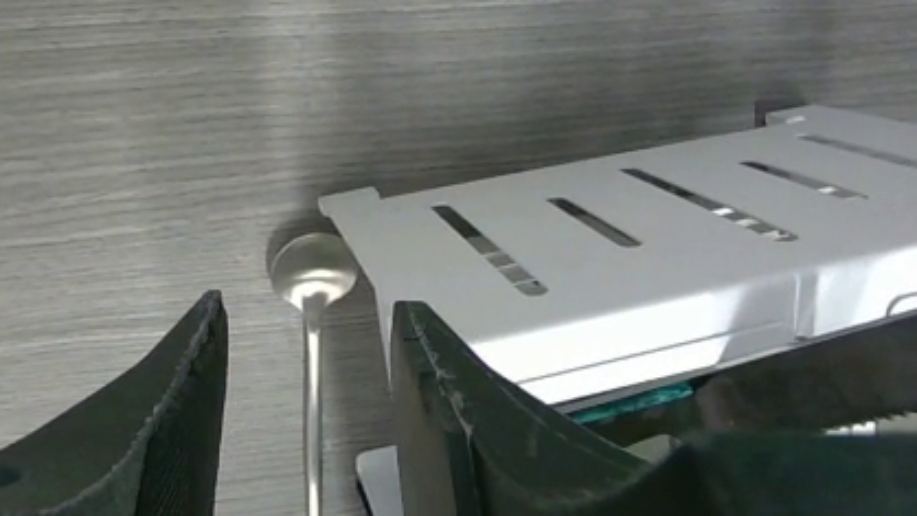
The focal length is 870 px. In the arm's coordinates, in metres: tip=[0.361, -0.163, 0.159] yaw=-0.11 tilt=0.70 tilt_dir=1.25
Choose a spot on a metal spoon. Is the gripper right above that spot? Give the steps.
Metal spoon: pixel (317, 268)
Spot straight below the gripper: (247, 177)
Gap right in the image ≈ 0.021 m
Gap up in the image ≈ -0.030 m
Image right, in the arm's axes = (cos(yaw), sin(yaw)) = (cos(-0.11), sin(-0.11)) = (0.994, -0.110)
Image up, in the arm's axes = (-sin(yaw), cos(yaw)) = (0.110, 0.994)
Move = gap right · image right + gap up · image up = 0.021 · (0.994, -0.110) + (-0.030) · (0.110, 0.994) = (0.018, -0.032) m
Target = tip + move = (0.361, -0.163) + (0.018, -0.032) = (0.379, -0.195) m
Length of the move = √(0.018² + (-0.032)²) = 0.037 m
Lined up (within 0.02 m)? 0.037 ≥ 0.02, so no
